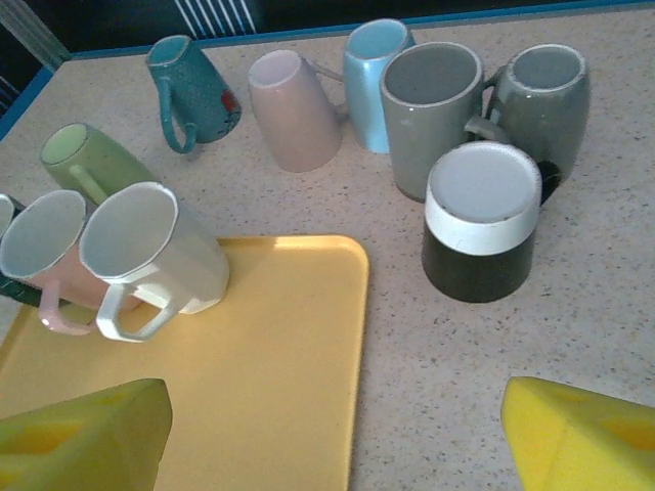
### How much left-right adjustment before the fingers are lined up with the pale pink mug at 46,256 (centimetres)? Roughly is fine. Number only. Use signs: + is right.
-24

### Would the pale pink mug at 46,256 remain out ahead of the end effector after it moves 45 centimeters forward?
No

